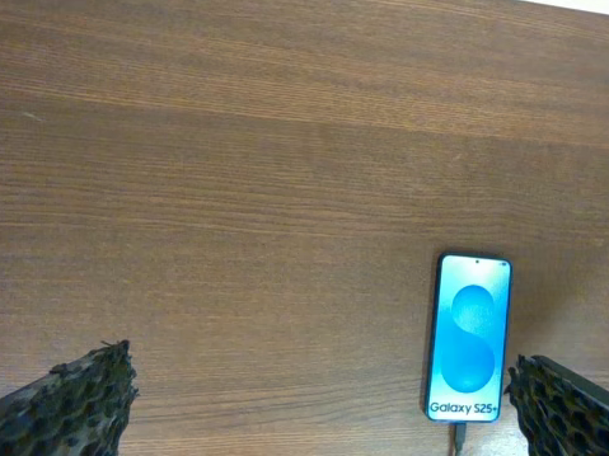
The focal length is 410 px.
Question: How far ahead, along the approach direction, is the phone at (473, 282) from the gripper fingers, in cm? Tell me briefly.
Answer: Roughly 26.3 cm.

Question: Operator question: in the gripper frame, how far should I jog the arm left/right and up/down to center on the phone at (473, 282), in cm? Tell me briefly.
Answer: Move 13.7 cm right and 14.9 cm down.

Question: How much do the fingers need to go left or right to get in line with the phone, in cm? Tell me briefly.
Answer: That's 13.7 cm right.

